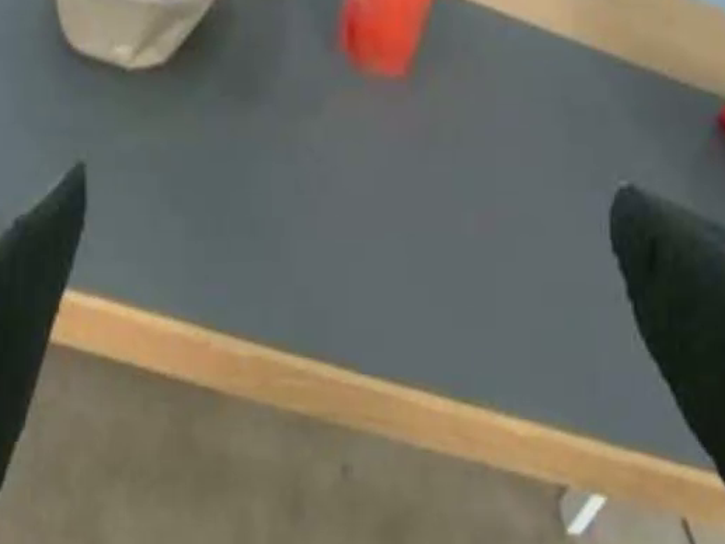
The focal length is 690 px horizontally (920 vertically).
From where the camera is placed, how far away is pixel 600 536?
4.717ft

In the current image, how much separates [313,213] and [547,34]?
0.37 metres

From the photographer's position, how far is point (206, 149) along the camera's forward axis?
14.05 inches

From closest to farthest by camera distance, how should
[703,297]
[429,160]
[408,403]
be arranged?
[703,297] → [408,403] → [429,160]

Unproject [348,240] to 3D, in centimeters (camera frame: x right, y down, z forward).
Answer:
(-0.8, -1.3, 35.2)

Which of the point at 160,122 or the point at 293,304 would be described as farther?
the point at 160,122

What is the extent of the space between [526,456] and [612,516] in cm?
127.4

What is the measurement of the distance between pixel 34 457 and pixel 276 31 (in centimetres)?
84.4

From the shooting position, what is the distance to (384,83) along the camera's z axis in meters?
0.47

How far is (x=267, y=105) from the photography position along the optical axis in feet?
1.32

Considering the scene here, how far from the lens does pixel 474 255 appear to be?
15.04 inches

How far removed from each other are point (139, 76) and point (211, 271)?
12.3cm

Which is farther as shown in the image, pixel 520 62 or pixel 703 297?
pixel 520 62

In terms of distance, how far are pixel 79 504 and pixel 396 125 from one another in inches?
33.36

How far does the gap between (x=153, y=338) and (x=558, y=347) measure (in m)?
0.20

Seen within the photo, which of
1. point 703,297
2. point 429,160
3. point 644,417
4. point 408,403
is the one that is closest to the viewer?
point 703,297

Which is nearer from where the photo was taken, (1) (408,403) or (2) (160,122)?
(1) (408,403)

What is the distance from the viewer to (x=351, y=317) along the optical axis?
12.57 inches

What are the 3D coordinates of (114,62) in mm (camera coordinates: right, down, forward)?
(-138, -88, 366)

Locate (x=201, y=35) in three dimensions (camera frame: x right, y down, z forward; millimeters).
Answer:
(-103, -114, 427)

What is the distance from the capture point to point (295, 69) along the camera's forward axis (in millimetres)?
440

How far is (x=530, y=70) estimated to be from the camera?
0.57m

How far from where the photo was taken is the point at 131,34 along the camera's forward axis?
35.1cm
